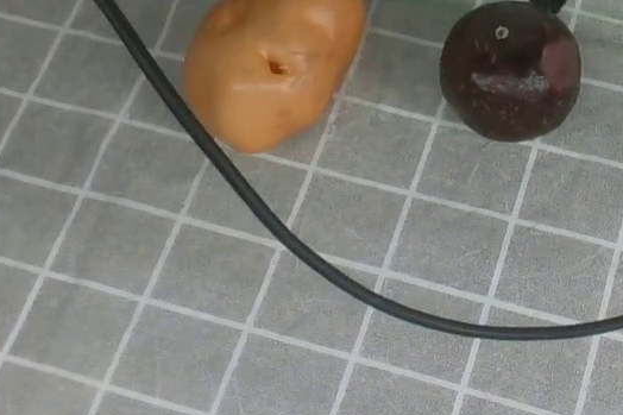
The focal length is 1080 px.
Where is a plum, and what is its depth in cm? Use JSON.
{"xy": [508, 70], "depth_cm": 46.0}
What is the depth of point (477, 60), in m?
0.46
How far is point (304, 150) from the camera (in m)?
0.50
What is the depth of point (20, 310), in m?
0.47
